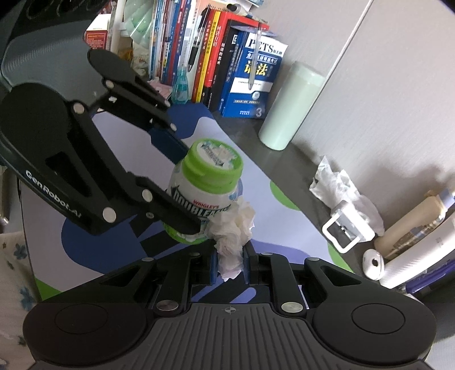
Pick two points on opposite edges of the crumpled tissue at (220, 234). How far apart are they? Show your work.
True span ≈ 2.9 cm
Opposite edges: (204, 230), (246, 242)
Apparent span = √((246 - 204)² + (242 - 230)²) = 44 px
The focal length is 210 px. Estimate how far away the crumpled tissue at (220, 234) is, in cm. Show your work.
Distance from the camera = focal length × true span / apparent span = 210 × 2.9 / 44 = 13.8 cm
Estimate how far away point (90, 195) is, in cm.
7.5
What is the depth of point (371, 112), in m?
0.29
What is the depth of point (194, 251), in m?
0.11
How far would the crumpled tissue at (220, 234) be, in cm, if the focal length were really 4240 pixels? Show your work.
Distance from the camera = focal length × true span / apparent span = 4240 × 2.9 / 44 = 279.5 cm
